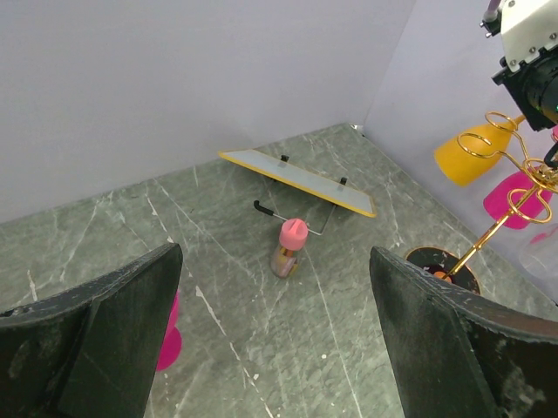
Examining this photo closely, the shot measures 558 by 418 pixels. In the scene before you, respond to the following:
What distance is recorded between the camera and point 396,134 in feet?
3.00

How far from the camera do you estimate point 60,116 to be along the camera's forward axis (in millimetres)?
520

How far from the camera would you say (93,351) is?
0.272 feet

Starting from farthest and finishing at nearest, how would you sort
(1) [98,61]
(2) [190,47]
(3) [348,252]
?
1. (3) [348,252]
2. (2) [190,47]
3. (1) [98,61]

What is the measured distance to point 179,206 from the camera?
0.68 meters

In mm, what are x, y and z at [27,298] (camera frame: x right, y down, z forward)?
(-382, 133, 514)

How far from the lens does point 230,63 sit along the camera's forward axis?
0.62 metres

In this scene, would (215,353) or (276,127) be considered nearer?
(215,353)

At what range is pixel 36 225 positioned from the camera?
0.60 m

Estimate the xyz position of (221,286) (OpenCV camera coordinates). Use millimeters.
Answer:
(-97, 130, 583)

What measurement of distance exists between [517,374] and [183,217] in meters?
0.64

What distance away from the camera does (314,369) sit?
519mm

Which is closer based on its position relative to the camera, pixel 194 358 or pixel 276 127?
pixel 194 358

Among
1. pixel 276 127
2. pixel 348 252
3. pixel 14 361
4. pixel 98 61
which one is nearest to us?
pixel 14 361

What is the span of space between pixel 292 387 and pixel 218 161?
1.628 feet

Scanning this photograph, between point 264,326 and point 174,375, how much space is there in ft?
0.49

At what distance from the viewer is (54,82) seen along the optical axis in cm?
48.2

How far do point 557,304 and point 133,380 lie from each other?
34.81 inches

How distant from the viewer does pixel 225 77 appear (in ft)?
2.10

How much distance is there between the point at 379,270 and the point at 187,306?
47.0cm

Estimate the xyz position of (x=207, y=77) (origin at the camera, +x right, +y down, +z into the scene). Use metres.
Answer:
(-0.128, -0.244, 0.621)

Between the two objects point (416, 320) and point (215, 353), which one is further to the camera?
point (215, 353)

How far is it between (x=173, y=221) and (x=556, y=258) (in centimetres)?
65.0
